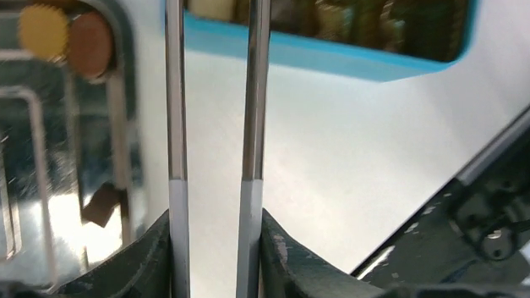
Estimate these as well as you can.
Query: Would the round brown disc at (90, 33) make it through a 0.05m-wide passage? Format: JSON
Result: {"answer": true}
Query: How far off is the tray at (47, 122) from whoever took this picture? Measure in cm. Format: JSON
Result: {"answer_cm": 23.1}
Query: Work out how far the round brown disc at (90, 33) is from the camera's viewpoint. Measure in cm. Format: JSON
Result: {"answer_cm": 21.6}
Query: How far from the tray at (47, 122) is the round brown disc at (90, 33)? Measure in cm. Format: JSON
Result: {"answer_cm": 6.2}
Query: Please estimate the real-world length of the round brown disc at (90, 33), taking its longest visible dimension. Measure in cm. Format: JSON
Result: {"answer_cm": 3.9}
